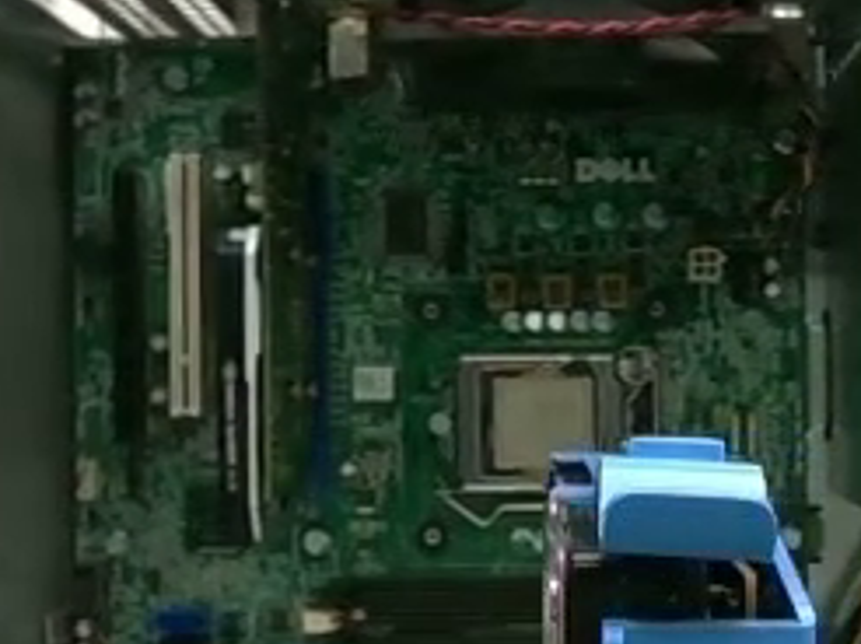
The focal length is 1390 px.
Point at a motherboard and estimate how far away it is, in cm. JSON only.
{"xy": [372, 292], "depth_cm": 45.9}
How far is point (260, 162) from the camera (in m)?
0.389
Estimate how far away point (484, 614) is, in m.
0.456
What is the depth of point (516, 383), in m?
0.455
